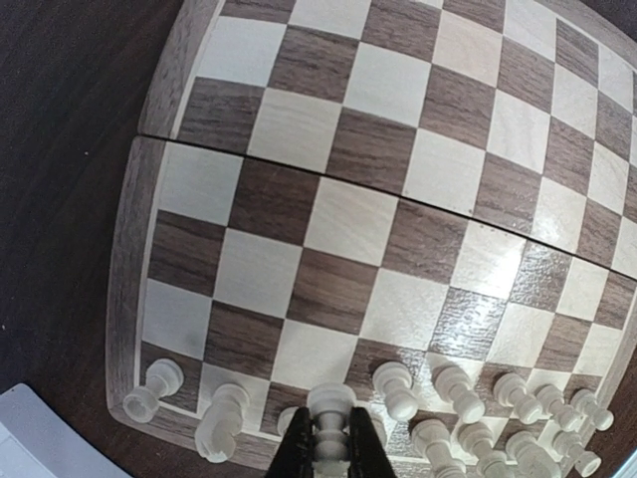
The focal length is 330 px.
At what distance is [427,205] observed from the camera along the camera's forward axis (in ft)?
0.414

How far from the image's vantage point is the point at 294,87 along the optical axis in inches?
4.70

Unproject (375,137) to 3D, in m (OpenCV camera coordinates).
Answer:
(0.018, -0.042, 0.123)

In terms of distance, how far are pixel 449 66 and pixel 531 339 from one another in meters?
0.128

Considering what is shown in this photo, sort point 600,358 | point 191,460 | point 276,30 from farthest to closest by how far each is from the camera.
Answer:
point 191,460, point 600,358, point 276,30

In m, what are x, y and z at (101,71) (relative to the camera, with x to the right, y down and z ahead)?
(-0.125, -0.098, 0.138)

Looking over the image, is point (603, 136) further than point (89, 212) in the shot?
No

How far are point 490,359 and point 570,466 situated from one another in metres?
0.130

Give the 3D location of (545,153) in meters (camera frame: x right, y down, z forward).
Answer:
(0.098, -0.042, 0.124)

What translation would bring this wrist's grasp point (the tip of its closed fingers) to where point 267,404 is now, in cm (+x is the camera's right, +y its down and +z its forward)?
(-2.8, 1.6, 4.4)

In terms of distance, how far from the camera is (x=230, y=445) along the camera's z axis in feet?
0.347

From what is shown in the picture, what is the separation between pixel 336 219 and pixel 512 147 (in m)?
0.082

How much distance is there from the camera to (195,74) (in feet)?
0.385

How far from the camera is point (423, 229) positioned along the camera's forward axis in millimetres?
127

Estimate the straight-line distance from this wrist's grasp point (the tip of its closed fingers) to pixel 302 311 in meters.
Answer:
0.049

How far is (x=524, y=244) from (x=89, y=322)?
0.749 feet

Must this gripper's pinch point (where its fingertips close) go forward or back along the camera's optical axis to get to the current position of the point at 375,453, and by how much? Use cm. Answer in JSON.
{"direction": "back", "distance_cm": 2.6}

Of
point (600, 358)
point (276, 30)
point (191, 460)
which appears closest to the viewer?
point (276, 30)

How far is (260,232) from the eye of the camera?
12.6cm

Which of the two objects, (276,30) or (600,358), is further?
(600,358)

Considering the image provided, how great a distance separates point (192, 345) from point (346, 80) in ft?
0.413

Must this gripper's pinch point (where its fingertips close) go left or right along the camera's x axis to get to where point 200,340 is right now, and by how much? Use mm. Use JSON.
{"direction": "left", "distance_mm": 55}

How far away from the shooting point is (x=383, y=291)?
5.13 inches

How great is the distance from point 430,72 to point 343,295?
0.319ft

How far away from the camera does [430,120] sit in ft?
0.400

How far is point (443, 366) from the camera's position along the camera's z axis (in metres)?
0.136

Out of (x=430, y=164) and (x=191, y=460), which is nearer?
(x=430, y=164)
